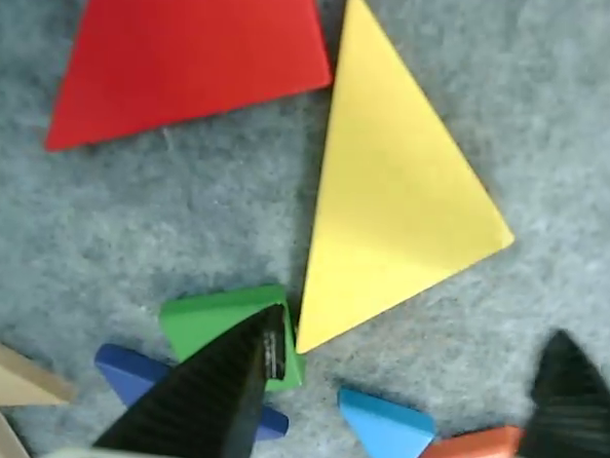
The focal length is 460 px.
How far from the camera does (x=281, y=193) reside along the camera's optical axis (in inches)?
4.79

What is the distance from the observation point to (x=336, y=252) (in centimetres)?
11.9

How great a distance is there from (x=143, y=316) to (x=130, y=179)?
0.154ft

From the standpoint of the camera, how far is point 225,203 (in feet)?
0.408

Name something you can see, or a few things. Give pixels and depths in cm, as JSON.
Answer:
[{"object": "red triangle", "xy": [192, 58], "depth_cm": 9.8}]

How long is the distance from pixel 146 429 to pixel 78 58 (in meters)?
0.076

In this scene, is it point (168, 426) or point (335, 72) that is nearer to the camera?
point (168, 426)

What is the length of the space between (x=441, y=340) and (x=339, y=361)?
3.3 cm

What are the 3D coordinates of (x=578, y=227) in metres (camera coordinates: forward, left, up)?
(0.120, -0.072, 0.000)

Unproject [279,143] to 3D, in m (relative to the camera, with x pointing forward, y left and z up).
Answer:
(0.115, 0.006, 0.021)

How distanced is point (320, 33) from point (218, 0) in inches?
0.83

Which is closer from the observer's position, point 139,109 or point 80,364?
point 139,109

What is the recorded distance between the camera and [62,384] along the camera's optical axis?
0.158m

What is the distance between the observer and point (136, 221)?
12.9 centimetres

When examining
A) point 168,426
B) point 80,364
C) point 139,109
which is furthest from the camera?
point 80,364

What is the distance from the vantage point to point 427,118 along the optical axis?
10.2cm

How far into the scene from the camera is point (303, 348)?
136mm

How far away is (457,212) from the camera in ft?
0.366
